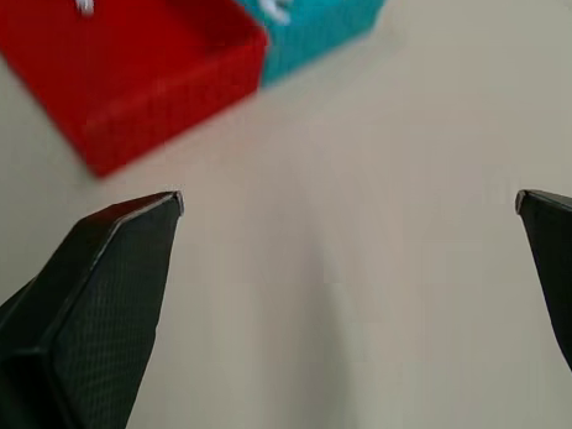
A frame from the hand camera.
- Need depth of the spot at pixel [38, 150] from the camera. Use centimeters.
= 20.1
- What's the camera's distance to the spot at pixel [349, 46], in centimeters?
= 26.4
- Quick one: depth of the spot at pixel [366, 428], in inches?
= 6.8
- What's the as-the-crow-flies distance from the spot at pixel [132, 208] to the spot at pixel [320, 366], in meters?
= 0.117
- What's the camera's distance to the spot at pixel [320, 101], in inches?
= 9.5
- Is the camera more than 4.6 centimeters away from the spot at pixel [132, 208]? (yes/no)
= yes
